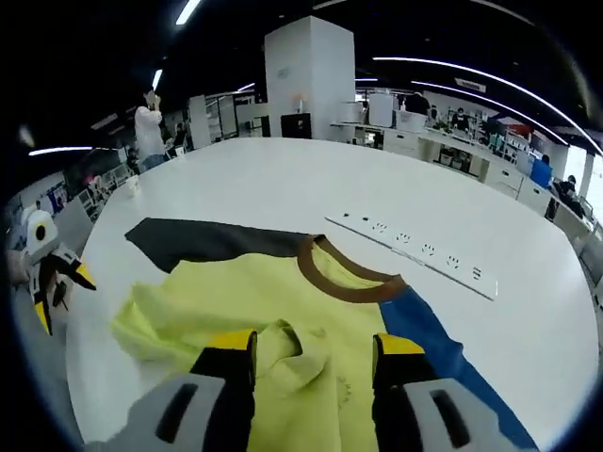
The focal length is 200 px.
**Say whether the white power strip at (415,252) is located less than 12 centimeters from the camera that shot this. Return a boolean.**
False

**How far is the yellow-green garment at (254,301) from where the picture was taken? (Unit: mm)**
200 millimeters

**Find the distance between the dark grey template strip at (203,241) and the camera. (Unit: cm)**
29.0 centimeters

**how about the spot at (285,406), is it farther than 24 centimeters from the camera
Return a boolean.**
False

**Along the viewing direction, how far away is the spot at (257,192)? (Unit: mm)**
441 millimeters

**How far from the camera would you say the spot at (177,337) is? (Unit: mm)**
146 millimeters

